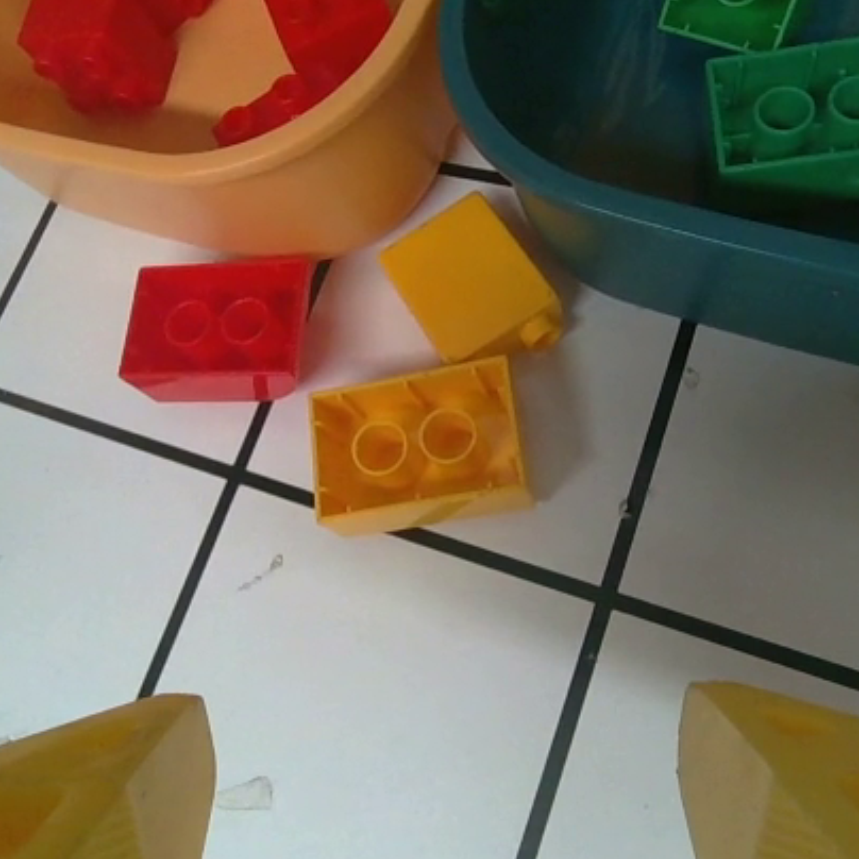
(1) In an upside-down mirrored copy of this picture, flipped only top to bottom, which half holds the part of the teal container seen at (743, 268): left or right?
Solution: right
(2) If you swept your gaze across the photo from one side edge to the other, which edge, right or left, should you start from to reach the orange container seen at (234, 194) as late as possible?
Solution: right
